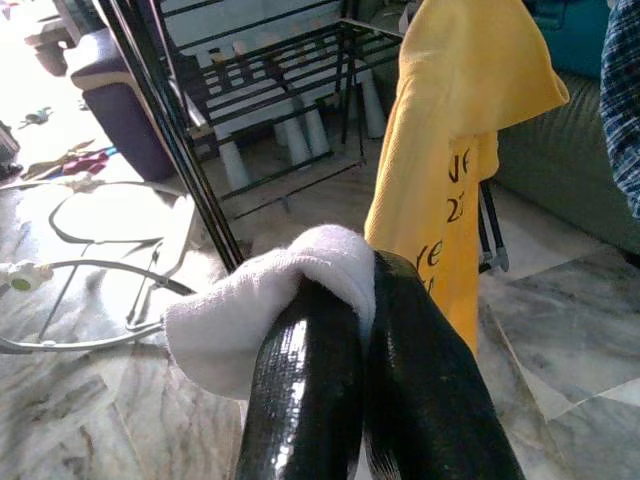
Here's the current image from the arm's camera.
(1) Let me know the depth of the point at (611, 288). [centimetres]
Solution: 91.2 centimetres.
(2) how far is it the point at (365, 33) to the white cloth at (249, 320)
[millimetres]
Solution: 1080 millimetres.
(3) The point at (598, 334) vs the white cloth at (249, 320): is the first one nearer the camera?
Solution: Nope.
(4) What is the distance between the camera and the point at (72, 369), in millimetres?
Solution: 988 millimetres.
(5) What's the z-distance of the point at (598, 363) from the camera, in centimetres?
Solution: 79.5 centimetres.
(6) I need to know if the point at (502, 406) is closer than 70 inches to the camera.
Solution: Yep.
